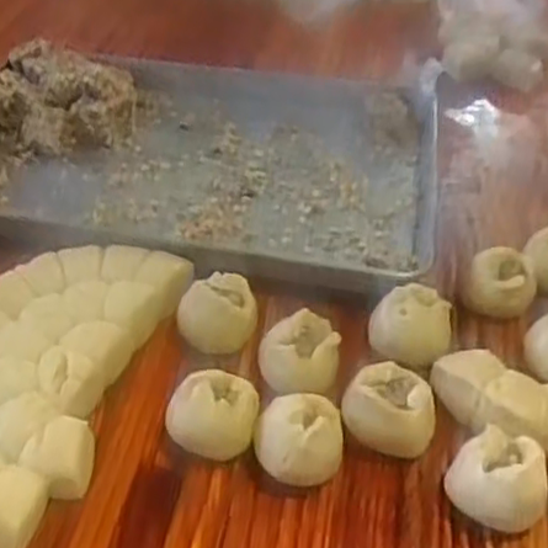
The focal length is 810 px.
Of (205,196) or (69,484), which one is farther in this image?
(205,196)

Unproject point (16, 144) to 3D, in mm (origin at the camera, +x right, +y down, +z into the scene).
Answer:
(-332, -167, 1022)

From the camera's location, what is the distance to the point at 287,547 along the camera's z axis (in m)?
0.64

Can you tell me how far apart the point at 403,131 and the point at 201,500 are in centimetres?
62.0

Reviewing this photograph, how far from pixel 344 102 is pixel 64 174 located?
1.304ft

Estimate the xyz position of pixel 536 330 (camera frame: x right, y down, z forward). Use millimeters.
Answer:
(249, 54, 800)

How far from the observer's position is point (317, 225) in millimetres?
949

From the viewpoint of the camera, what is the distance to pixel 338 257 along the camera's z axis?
2.955 feet

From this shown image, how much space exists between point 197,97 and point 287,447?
648mm

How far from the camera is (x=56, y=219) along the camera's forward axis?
938mm

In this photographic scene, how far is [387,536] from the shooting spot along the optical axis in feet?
2.17

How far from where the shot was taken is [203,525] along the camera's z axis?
64.2 centimetres

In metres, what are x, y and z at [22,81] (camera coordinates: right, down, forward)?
(-0.343, -0.263, 1.081)

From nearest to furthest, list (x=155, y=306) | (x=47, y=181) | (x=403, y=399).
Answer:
(x=403, y=399) → (x=155, y=306) → (x=47, y=181)

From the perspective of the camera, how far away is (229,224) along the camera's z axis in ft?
3.09

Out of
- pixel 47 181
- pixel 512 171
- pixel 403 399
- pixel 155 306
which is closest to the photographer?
pixel 403 399

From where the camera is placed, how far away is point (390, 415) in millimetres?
684

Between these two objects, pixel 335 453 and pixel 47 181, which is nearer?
pixel 335 453

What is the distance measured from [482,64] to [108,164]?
675mm

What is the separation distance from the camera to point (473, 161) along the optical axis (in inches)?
43.87

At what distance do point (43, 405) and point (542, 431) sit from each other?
42.2cm

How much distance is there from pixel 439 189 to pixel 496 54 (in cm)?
42.2

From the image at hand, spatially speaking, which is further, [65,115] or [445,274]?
[65,115]
